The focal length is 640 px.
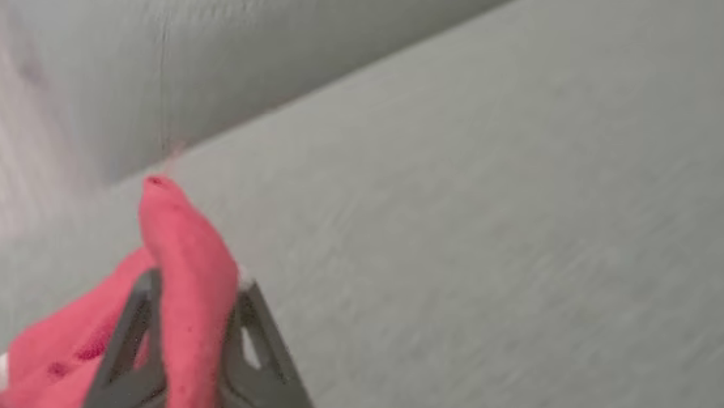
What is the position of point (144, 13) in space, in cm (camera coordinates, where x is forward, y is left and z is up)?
(36.0, 12.5, 11.2)

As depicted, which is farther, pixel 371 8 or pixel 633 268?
pixel 371 8

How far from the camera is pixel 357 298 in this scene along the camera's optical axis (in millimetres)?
202

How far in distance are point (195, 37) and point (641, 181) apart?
0.797ft

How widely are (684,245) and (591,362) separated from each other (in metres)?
0.05

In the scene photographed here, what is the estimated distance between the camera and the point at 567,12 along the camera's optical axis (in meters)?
0.29

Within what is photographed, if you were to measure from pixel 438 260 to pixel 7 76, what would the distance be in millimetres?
759

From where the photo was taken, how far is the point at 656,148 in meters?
0.24

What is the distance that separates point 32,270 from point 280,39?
8.98 inches

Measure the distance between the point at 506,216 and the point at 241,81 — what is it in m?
0.21

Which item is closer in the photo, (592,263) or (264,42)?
(592,263)

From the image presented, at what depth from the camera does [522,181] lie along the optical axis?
0.767ft

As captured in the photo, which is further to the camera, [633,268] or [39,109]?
[39,109]

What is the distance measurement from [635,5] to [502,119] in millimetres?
89

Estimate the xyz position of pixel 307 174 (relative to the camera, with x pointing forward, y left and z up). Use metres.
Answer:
(0.235, 0.020, 0.011)

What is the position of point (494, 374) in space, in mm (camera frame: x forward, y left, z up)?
(190, -36, -48)

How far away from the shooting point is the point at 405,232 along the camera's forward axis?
0.22m

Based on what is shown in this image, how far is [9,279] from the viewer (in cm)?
20.2

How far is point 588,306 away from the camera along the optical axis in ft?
0.67

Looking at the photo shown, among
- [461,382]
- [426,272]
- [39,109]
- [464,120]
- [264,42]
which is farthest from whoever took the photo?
[39,109]

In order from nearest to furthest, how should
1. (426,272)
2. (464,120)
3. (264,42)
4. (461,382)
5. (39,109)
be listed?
(461,382), (426,272), (464,120), (264,42), (39,109)

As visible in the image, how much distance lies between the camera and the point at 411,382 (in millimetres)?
186

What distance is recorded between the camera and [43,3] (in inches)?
16.16
